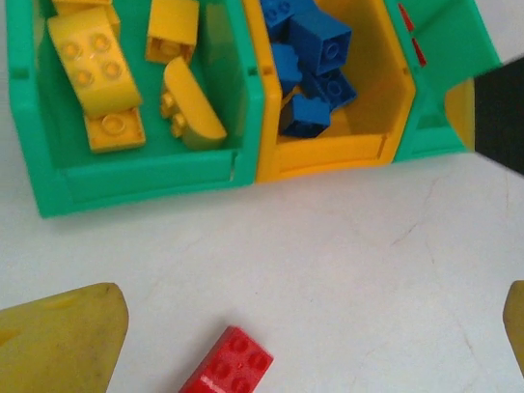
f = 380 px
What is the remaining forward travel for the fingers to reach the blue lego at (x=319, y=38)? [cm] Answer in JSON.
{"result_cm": 22.1}
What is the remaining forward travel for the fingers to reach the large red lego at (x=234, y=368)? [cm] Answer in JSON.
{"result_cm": 7.7}
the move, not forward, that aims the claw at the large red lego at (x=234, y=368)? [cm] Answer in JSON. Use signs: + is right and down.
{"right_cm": -4.6, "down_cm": 13.4}
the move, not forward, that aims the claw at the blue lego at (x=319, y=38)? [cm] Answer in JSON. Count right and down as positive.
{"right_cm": 0.5, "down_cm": -3.2}
